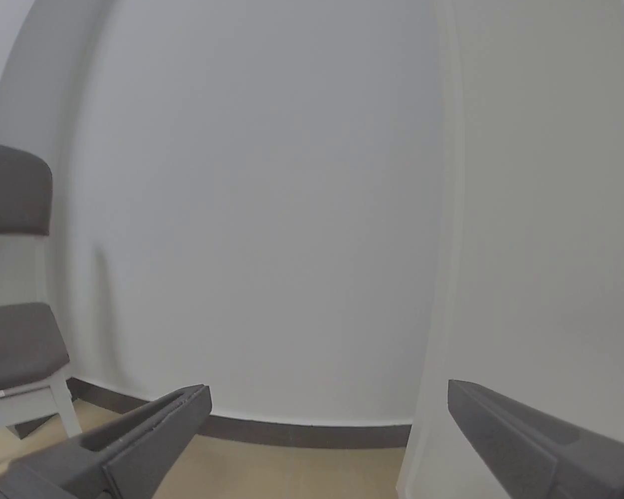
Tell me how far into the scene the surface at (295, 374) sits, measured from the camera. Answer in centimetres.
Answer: ~62.5 cm.
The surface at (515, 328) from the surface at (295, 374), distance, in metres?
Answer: ~0.552 m.
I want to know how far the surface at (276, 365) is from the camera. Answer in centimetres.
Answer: ~62.5 cm.
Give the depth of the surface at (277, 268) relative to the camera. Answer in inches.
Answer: ~24.0 in.
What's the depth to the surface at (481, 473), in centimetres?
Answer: ~18.3 cm.
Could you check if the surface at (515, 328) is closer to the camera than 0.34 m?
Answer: Yes.
